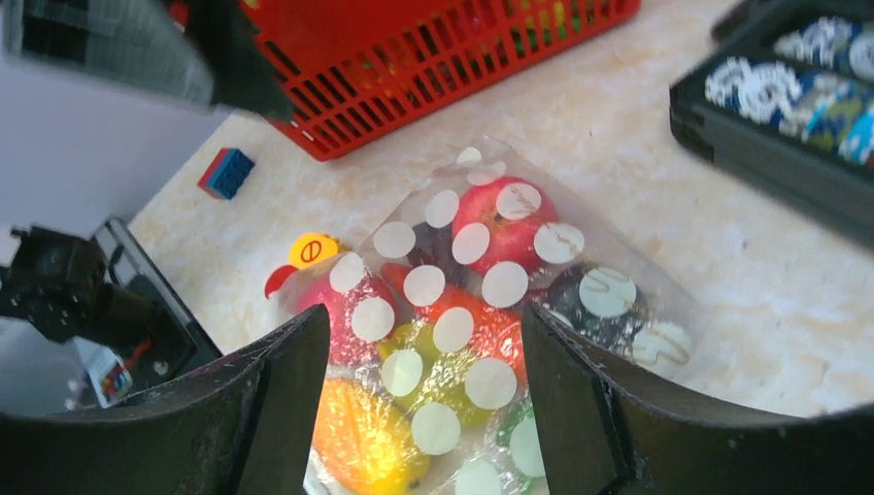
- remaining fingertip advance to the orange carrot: 4.5 cm
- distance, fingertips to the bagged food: 14.2 cm
